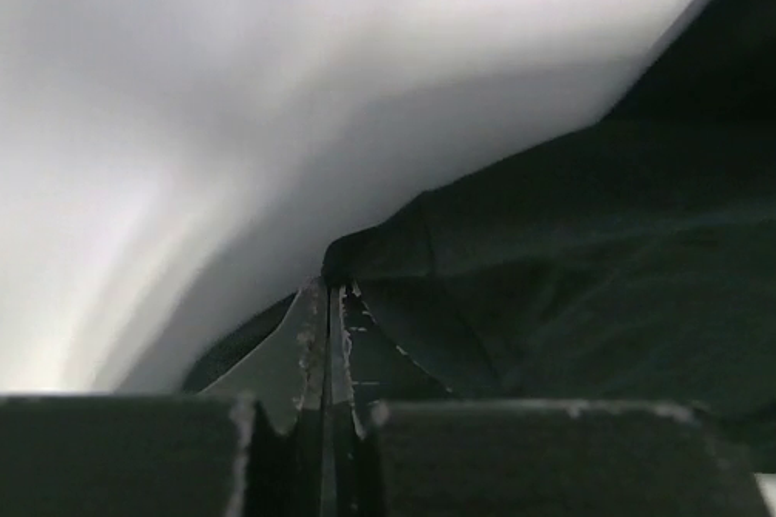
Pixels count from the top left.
Q: Could you work out how far sideways the hand must move to line up with the black cloth near x=577, y=263 (cm)? Digits only. Count right as positive.
A: 8.6
Q: How far should the end effector advance along its axis to be level with the black cloth near x=577, y=263 (cm)? Digits only.
A: 3.8
